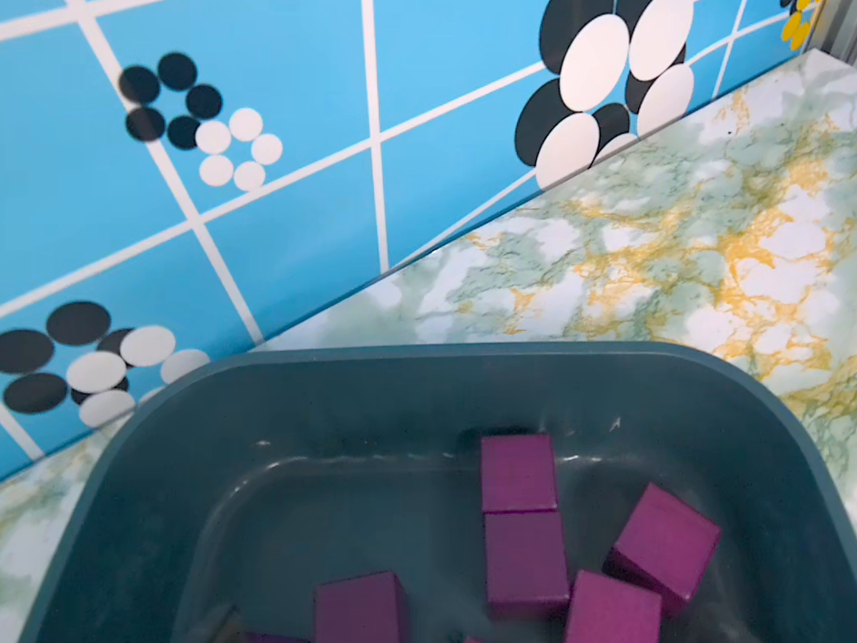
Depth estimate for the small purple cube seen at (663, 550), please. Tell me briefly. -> About 19.8 centimeters from the camera.
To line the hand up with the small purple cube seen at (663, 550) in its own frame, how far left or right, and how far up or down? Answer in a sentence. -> It's 7.4 centimeters right and 7.0 centimeters down in the gripper's frame.
